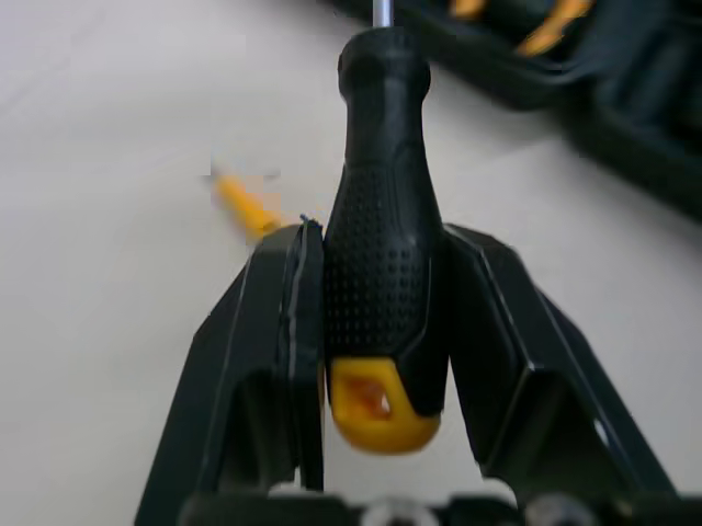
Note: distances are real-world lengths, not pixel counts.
est. distance the spot at pixel (384, 282) to the spot at pixel (552, 22): 19.5cm
distance camera to the spot at pixel (333, 304): 7.7cm
real distance the spot at pixel (347, 93) to the spot at pixel (366, 64): 0.8cm
depth at the spot at pixel (347, 93): 9.4cm
farther object (the spot at pixel (552, 22) | the spot at pixel (347, 347)): The spot at pixel (552, 22)
sensor-to-spot at pixel (366, 64) distance: 8.9cm
